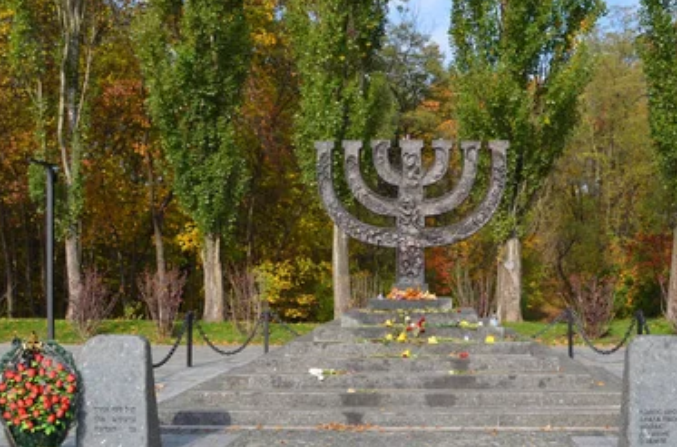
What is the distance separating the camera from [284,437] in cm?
861

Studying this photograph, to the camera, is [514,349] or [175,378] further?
[175,378]

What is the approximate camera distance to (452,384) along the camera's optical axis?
9724 millimetres

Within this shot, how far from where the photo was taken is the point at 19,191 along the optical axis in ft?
90.7

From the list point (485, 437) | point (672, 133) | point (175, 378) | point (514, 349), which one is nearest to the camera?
point (485, 437)

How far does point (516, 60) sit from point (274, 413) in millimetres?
12635

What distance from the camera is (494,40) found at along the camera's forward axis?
19806mm

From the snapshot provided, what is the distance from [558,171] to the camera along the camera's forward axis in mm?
29113

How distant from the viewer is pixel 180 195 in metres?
20.7

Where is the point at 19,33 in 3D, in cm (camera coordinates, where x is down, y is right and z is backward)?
(-461, -775, -2147)

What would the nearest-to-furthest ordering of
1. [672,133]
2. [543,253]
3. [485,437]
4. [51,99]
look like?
[485,437] < [672,133] < [51,99] < [543,253]

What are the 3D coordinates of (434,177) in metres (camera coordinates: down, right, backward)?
(-0.71, 1.49, -13.11)

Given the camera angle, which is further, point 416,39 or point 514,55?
point 416,39

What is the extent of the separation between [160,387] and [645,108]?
22.0 meters

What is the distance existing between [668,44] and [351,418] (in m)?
13.8

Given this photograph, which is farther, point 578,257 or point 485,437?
point 578,257

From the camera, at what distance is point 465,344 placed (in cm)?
1084

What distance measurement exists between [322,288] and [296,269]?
40.6 inches

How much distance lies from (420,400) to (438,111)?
20761 millimetres

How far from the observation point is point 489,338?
36.0 ft

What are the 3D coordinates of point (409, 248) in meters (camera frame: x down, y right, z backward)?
(0.38, 1.10, -13.11)

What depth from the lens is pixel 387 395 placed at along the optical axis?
30.9 ft

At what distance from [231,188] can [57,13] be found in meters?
6.73
